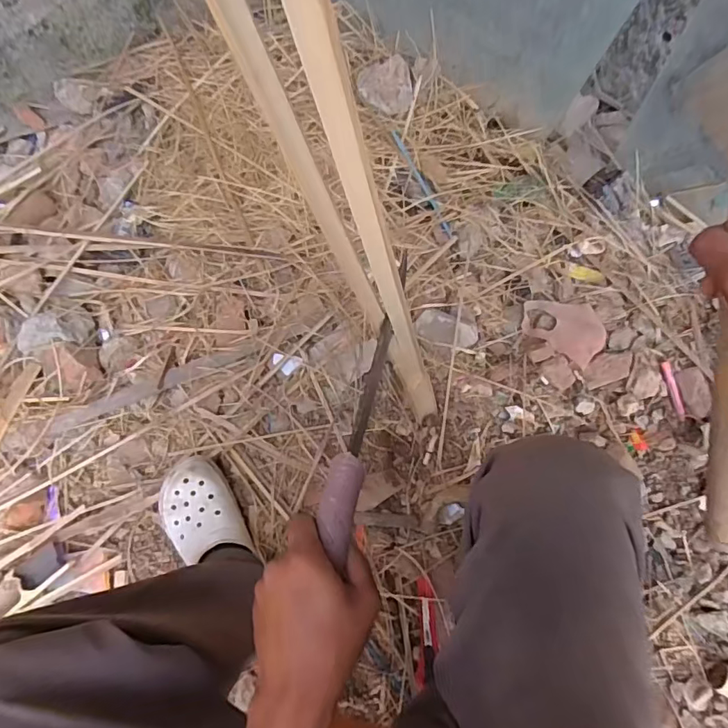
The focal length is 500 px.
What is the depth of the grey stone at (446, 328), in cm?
83.1
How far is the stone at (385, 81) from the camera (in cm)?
95.6
